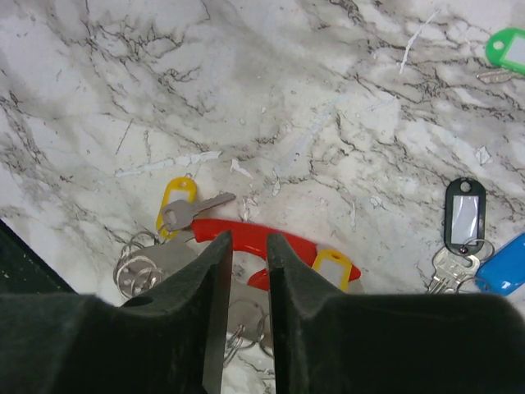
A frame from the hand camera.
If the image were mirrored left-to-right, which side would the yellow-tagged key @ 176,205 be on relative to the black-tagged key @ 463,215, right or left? Right.
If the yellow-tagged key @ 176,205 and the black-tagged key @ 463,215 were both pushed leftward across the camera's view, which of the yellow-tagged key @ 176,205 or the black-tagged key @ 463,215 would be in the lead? The yellow-tagged key.
